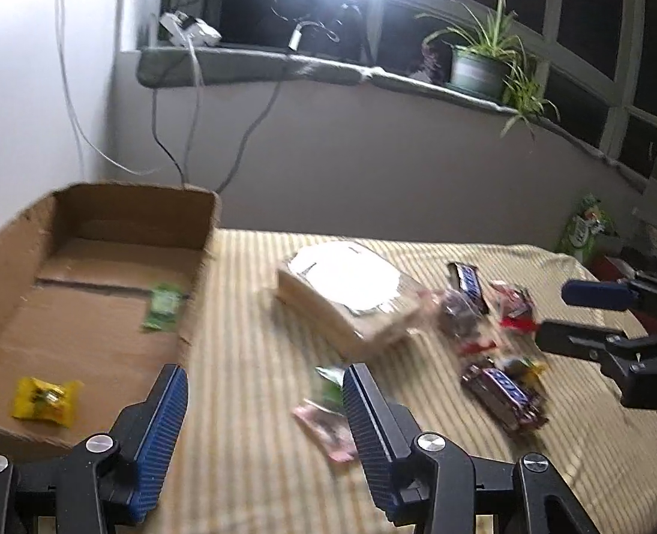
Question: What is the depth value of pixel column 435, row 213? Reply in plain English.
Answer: Seen from the camera, pixel column 435, row 213 lies at a depth of 32.6 inches.

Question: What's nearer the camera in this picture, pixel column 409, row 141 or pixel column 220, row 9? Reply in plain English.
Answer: From the camera's viewpoint, the closer of pixel column 409, row 141 and pixel column 220, row 9 is pixel column 409, row 141.

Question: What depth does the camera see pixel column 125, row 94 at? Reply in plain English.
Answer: Looking through the camera, pixel column 125, row 94 is about 21.9 inches away.

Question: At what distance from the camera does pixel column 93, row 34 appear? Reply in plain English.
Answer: The camera is separated from pixel column 93, row 34 by 16.2 inches.

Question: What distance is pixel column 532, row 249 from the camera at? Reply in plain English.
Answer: The camera sees pixel column 532, row 249 at a depth of 20.1 inches.

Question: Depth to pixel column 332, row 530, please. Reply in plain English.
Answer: Seen from the camera, pixel column 332, row 530 lies at a depth of 6.1 inches.

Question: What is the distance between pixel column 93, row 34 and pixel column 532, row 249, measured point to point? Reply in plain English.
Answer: From pixel column 93, row 34 to pixel column 532, row 249 it is 30.0 inches.

